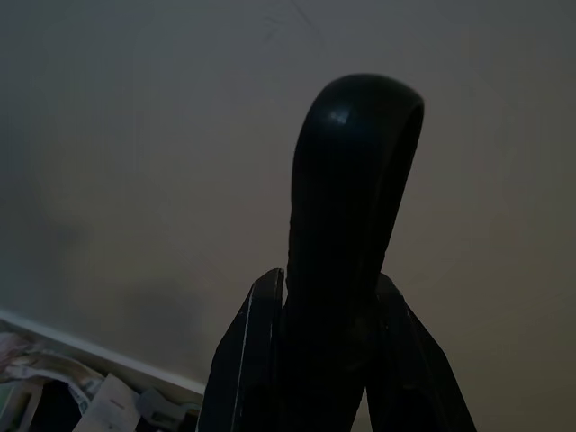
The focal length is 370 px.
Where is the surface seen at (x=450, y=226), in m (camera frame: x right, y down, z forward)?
(0.169, 0.016, 0.378)

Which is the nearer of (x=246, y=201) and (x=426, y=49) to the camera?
(x=426, y=49)

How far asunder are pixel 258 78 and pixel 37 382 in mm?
739

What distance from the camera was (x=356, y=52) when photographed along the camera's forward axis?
0.317 metres

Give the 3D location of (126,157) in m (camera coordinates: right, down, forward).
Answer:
(-0.199, -0.065, 0.450)

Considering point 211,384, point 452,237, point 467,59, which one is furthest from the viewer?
point 452,237

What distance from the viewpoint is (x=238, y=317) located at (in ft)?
0.261

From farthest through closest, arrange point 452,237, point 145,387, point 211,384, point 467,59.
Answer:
1. point 145,387
2. point 452,237
3. point 467,59
4. point 211,384

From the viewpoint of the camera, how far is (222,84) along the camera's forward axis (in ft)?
1.200

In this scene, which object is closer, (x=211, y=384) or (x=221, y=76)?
(x=211, y=384)

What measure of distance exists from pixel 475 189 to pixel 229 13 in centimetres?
28.4

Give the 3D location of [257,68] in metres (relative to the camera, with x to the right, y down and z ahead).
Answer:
(-0.029, -0.136, 0.349)

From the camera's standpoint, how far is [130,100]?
40.5 cm

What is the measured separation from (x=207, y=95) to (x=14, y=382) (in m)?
0.693

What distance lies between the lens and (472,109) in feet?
1.032

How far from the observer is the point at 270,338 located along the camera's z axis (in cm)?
7.6

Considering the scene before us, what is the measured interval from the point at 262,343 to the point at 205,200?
0.390 meters

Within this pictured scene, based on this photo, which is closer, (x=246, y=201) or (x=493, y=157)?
(x=493, y=157)

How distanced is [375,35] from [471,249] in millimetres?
238

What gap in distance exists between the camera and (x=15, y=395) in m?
0.675

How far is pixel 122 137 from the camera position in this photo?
435 mm

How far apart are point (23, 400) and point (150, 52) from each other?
698mm

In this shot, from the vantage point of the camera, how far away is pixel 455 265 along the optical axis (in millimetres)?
401
